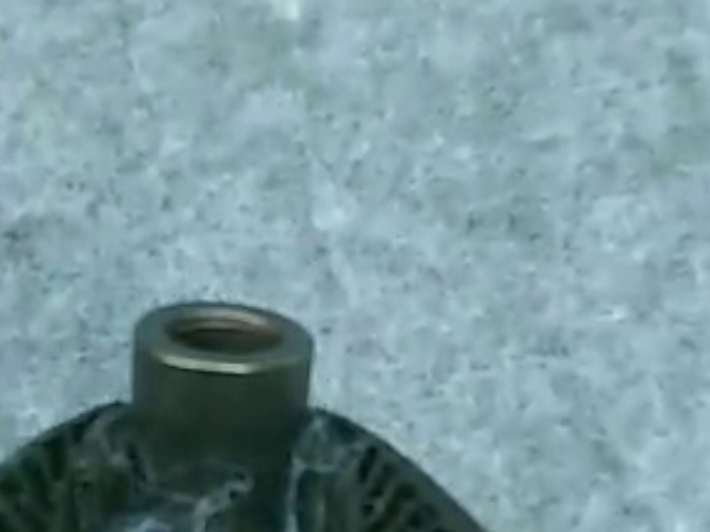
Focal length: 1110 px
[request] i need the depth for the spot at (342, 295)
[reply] 5.9 inches.
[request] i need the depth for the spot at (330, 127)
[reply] 5.8 inches.
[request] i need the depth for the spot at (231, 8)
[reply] 5.8 inches.
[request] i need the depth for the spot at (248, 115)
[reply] 5.8 inches.
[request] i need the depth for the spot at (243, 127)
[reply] 5.9 inches.
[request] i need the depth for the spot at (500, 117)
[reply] 5.8 inches.
